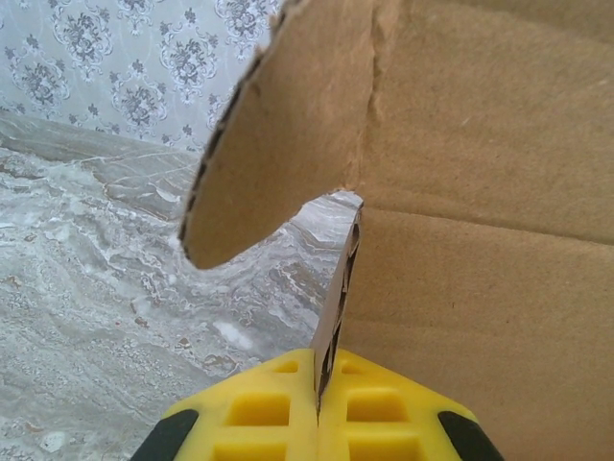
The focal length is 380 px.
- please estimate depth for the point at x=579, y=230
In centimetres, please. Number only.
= 9.4
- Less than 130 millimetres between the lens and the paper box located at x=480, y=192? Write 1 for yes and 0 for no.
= 1
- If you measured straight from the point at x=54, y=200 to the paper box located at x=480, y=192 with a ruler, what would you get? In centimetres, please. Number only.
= 37.2
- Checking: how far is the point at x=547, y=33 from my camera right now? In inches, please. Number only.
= 2.7
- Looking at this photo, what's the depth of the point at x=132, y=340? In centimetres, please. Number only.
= 24.9
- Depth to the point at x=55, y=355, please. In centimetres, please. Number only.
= 22.9
